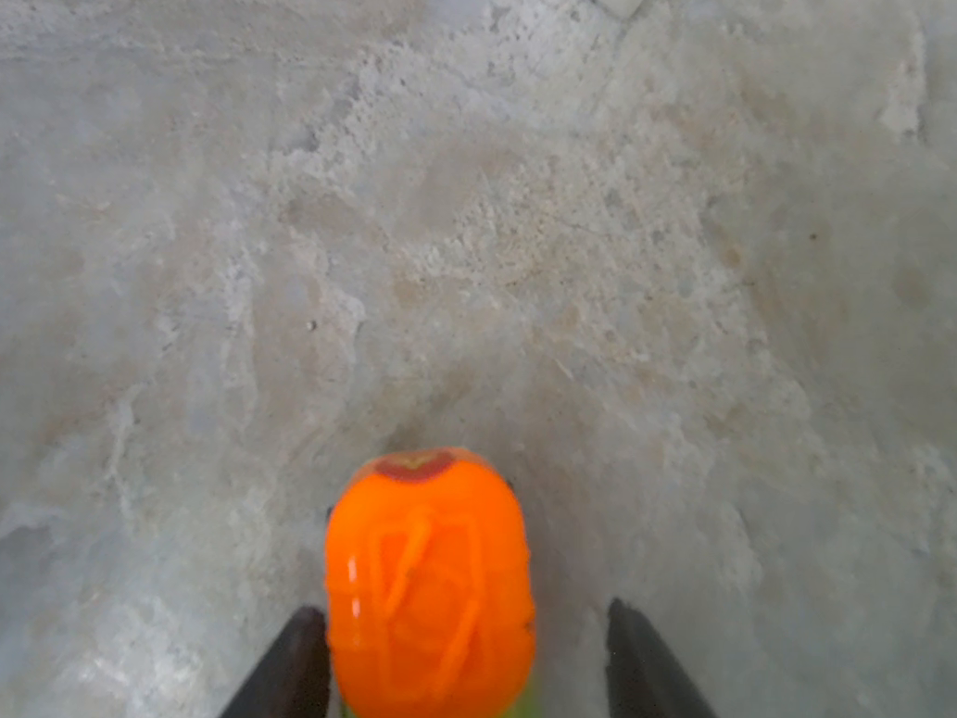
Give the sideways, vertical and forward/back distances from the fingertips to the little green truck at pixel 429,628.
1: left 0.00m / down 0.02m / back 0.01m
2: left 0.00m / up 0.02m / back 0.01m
2
